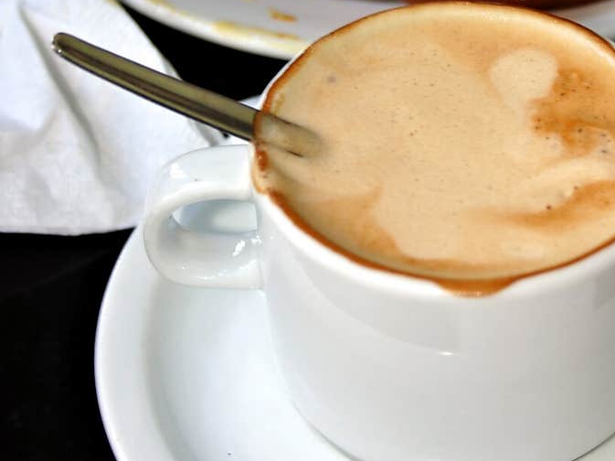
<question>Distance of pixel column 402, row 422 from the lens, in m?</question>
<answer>About 0.365m.</answer>
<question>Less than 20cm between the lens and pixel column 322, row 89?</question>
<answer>No.</answer>
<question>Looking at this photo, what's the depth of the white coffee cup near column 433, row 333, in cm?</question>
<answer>About 35.1cm.</answer>
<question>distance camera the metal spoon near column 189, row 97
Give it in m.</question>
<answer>About 0.368m.</answer>
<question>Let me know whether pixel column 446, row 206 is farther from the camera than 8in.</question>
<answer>Yes.</answer>
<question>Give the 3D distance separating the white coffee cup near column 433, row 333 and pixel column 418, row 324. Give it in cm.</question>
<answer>About 0.3cm.</answer>
